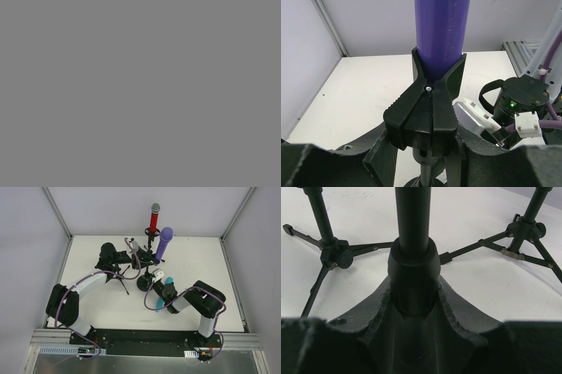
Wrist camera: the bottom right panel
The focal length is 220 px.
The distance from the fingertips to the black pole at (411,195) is 86 mm.
